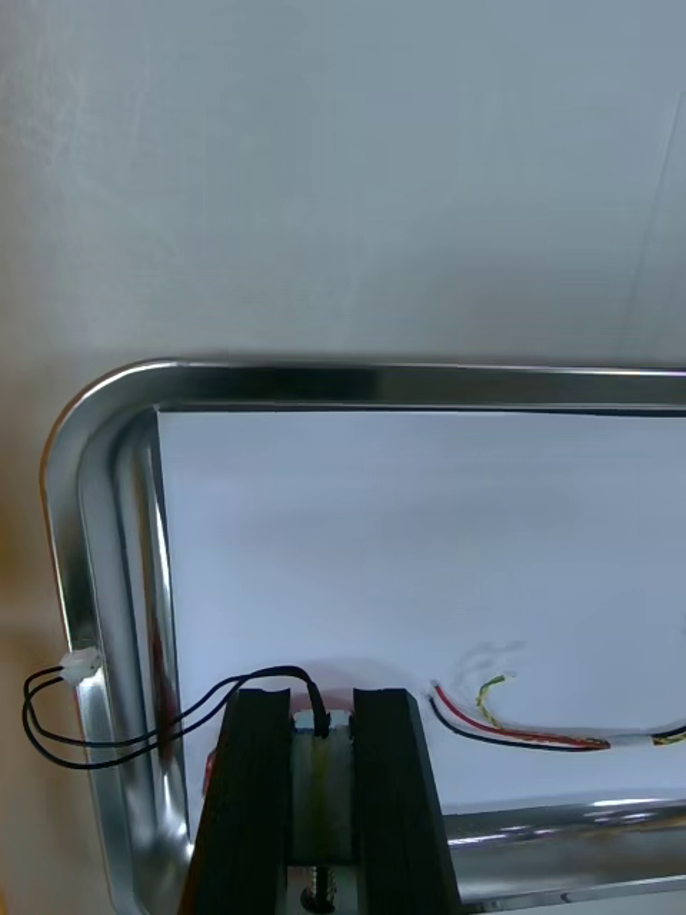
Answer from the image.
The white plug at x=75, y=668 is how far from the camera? About 176 mm.
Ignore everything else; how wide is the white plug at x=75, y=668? About 13 mm.
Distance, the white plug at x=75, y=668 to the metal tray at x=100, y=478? About 64 mm.
